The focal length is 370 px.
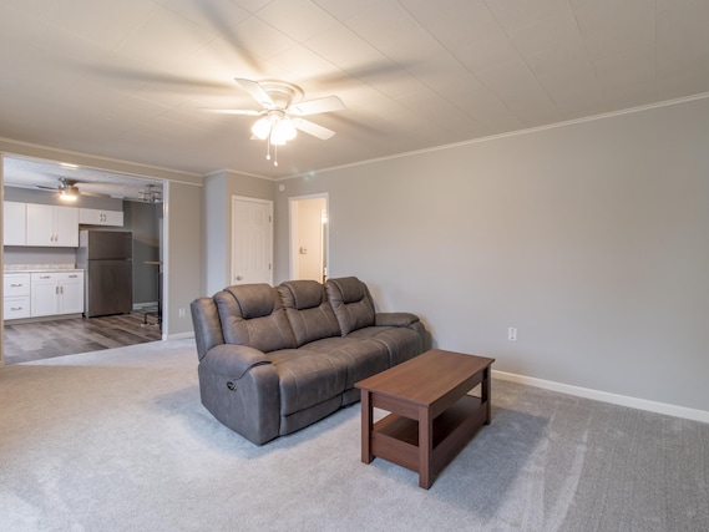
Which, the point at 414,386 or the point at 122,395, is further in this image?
the point at 122,395

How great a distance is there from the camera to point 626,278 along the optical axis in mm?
3034

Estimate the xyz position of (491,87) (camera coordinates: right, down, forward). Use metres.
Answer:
(1.00, -1.30, 2.66)

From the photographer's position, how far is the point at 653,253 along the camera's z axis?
9.56ft

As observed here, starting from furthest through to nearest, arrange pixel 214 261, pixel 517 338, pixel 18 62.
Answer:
1. pixel 214 261
2. pixel 517 338
3. pixel 18 62

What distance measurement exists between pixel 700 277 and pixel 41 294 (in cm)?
926

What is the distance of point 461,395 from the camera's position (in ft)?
8.01

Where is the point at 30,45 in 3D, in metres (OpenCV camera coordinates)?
(-1.88, -1.28, 2.14)

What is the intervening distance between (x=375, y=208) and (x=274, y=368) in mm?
2707

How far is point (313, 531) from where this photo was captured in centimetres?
168

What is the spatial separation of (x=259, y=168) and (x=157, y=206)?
15.0 ft

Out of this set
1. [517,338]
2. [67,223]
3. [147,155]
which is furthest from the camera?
[67,223]

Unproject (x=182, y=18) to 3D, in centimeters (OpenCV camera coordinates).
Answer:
(-88, -126, 188)

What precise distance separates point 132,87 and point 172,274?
3240 millimetres

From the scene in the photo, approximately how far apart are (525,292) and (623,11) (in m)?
2.34

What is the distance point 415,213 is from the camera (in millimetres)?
4337

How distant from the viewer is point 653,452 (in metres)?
2.32

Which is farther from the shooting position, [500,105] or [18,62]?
[500,105]

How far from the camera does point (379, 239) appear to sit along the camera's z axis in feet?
15.4

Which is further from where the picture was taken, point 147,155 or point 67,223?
point 67,223

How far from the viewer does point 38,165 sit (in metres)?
4.98

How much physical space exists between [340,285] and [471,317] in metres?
1.45

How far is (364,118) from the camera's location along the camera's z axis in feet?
10.7
